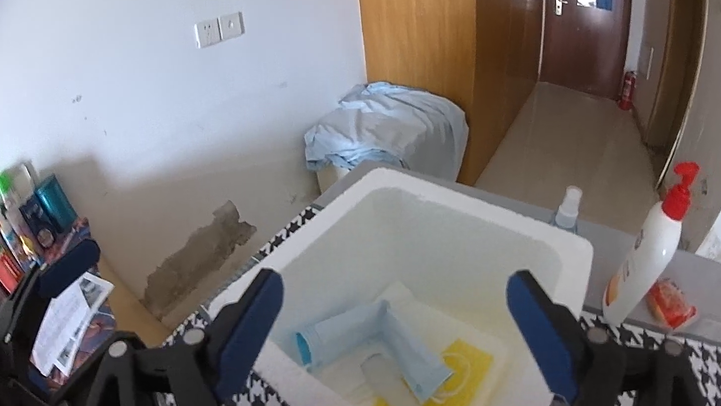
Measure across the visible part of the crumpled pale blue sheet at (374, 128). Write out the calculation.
Physical size ≈ 67.7 cm
Opposite edges: (313, 124), (467, 135)
Apparent size = sqrt((467 - 313)^2 + (135 - 124)^2) = 154 px
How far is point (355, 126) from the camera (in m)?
1.22
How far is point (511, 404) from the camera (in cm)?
10.0
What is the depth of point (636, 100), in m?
2.36
